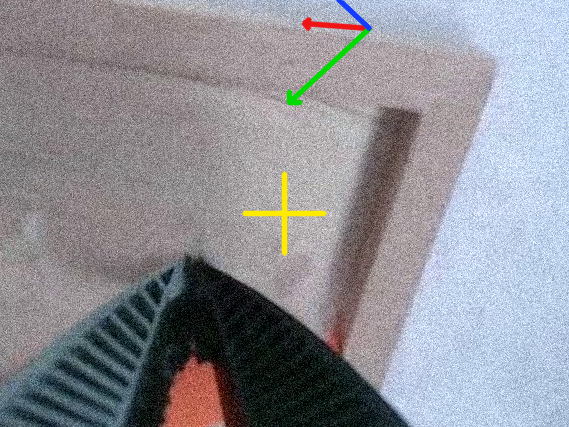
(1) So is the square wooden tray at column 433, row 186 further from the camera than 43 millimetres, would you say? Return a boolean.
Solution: true
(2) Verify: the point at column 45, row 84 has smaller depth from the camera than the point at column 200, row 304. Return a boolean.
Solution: true
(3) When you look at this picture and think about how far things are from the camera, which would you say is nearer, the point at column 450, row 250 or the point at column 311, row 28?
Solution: the point at column 311, row 28
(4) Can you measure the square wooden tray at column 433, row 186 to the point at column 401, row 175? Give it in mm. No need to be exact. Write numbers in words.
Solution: seven millimetres
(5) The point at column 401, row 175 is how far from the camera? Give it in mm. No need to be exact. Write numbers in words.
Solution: one hundred one millimetres
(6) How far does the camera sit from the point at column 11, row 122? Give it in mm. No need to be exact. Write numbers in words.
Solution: ninety-three millimetres
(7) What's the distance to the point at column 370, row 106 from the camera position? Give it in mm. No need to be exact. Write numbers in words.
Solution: ninety-six millimetres
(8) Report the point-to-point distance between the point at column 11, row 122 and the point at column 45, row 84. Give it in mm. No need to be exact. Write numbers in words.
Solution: nine millimetres
